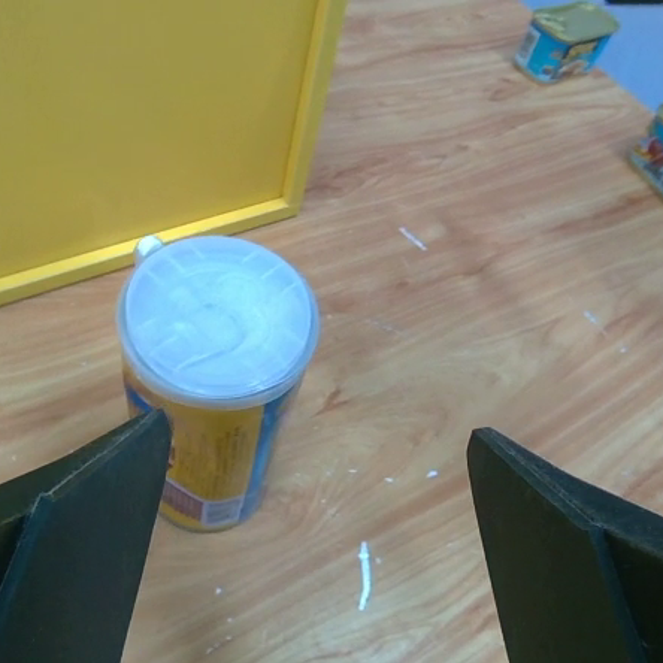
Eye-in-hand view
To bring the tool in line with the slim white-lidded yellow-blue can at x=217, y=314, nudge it left.
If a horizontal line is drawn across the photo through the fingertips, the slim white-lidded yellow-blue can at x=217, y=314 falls above it.
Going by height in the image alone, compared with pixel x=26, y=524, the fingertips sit higher.
